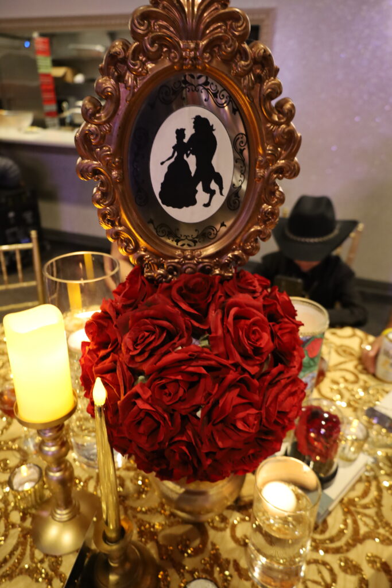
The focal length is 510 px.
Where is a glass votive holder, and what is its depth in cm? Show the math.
Position in the image: (79, 305)
Edge pixels: (79, 251), (81, 463)
Size in the image = sqrt((81 - 79)^2 + (463 - 251)^2) = 212 px
True size: about 28.1 cm
Distance = focal length * true size / size in the image = 510 * 28.1 / 212 = 67.6 cm
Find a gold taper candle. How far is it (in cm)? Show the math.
Position in the image: (106, 469)
Edge pixels: (97, 377), (113, 542)
Size in the image = sqrt((113 - 97)^2 + (542 - 377)^2) = 166 px
True size: about 14.3 cm
Distance = focal length * true size / size in the image = 510 * 14.3 / 166 = 43.9 cm
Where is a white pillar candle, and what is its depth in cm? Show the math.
Position in the image: (39, 363)
Edge pixels: (31, 309), (47, 421)
Size in the image = sqrt((47 - 31)^2 + (421 - 309)^2) = 113 px
True size: about 11.3 cm
Distance = focal length * true size / size in the image = 510 * 11.3 / 113 = 51.0 cm
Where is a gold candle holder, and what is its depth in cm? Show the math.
Position in the image: (63, 500)
Edge pixels: (65, 553), (74, 393)
Size in the image = sqrt((74 - 65)^2 + (553 - 393)^2) = 160 px
True size: about 17.4 cm
Distance = focal length * true size / size in the image = 510 * 17.4 / 160 = 55.5 cm
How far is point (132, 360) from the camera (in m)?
0.464
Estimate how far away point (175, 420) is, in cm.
45.0
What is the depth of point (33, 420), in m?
0.512
